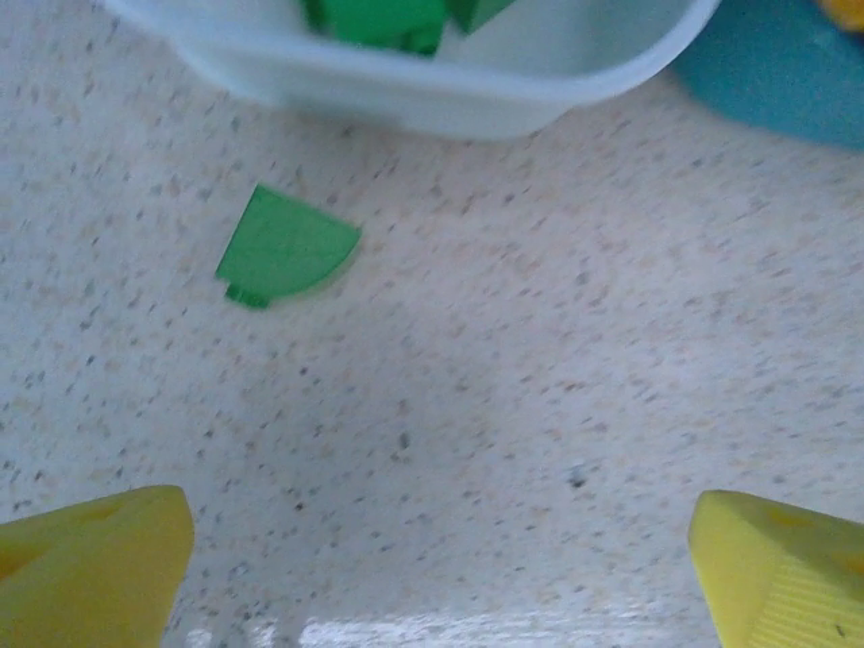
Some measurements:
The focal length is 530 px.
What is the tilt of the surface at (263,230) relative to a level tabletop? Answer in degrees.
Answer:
1 degree
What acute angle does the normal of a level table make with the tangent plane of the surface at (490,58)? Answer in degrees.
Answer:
88 degrees
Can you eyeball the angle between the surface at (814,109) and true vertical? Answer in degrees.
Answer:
10 degrees
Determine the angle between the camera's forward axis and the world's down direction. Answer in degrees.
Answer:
8 degrees
